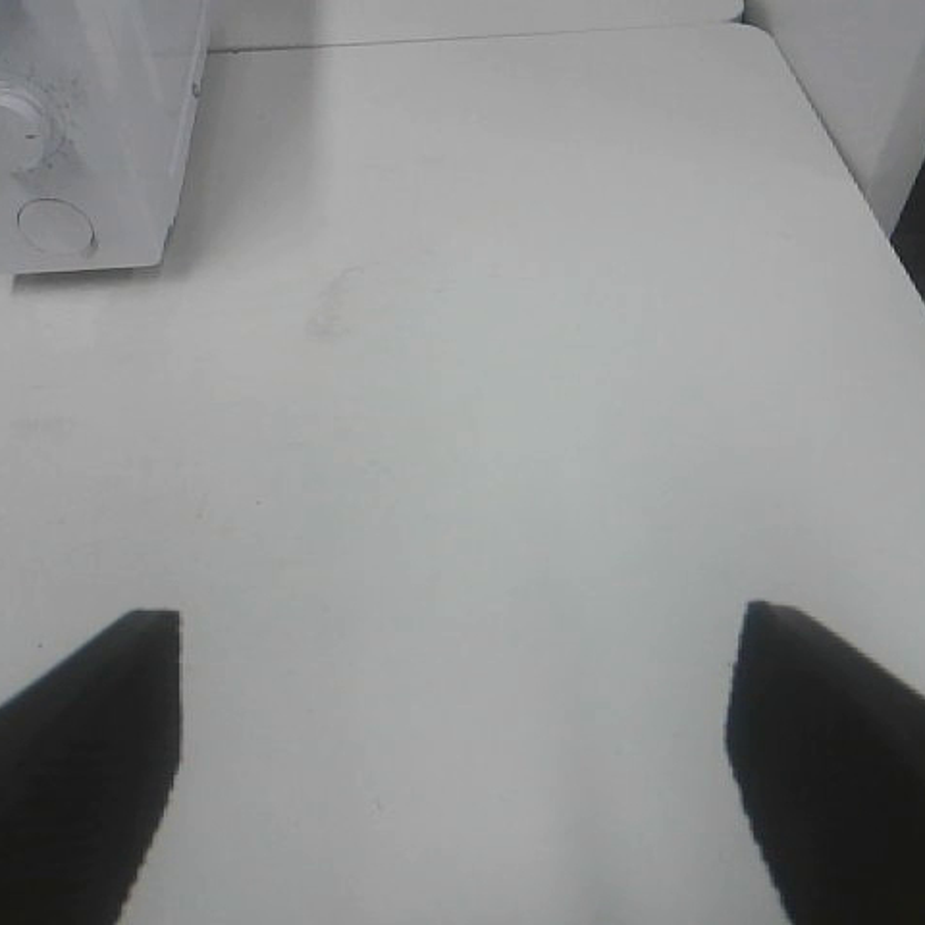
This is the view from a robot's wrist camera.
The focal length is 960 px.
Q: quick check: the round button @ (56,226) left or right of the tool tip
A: Left.
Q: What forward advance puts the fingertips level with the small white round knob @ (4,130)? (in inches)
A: 13.7 inches.
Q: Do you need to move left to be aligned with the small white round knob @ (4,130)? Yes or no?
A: Yes.
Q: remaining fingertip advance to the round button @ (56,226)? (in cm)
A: 39.2 centimetres.
